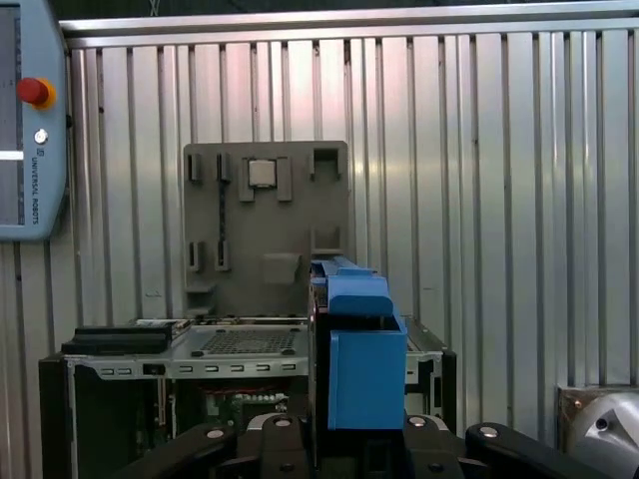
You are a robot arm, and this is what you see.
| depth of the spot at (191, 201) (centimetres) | 49.9 |
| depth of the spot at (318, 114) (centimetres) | 50.5 |
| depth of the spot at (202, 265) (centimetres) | 49.5 |
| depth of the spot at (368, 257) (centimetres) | 50.7 |
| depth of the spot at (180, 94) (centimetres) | 50.7 |
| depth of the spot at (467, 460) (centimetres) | 10.5 |
